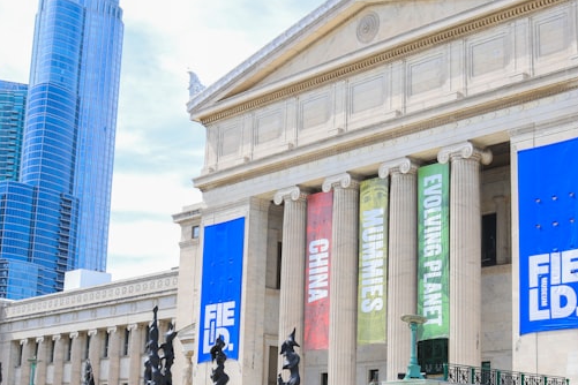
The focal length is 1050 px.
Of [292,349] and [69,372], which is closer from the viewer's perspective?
[292,349]

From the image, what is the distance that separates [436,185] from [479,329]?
6579 millimetres

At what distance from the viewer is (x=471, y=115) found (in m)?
43.9

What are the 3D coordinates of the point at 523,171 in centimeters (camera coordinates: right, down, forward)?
(929, -85, 4143)

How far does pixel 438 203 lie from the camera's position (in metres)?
44.4

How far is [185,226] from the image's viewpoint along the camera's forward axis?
6464cm

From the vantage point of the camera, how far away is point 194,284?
61.6 m

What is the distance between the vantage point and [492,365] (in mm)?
44492

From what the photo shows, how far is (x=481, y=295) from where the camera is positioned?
46.0 m

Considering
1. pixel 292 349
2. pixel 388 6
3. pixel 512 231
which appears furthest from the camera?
pixel 388 6

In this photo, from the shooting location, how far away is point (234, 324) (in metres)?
52.9

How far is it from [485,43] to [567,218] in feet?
29.6

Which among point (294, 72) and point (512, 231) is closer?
point (512, 231)

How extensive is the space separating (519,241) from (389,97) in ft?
33.8

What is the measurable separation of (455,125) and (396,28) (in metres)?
6.46

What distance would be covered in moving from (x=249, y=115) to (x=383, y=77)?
9.63 m

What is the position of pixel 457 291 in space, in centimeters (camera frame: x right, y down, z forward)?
(688, 402, 4257)

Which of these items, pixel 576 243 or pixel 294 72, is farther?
pixel 294 72

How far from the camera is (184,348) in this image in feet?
197

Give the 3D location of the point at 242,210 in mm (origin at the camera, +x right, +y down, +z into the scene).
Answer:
(-2377, 929, 54386)

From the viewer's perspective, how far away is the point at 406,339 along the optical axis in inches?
1732

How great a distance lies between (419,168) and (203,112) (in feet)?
52.2

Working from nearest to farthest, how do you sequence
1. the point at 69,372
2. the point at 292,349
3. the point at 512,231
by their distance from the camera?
the point at 292,349 → the point at 512,231 → the point at 69,372
